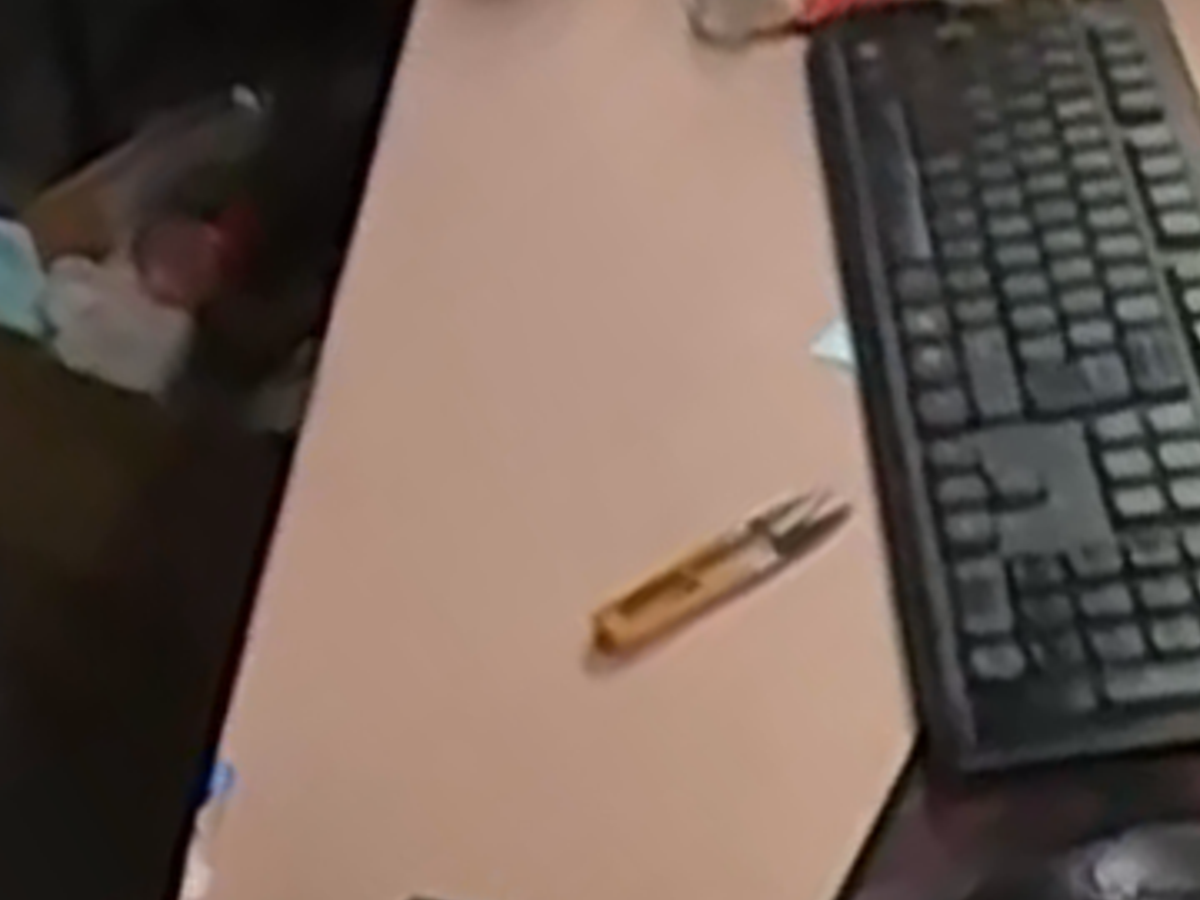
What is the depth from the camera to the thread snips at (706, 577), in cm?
89.4
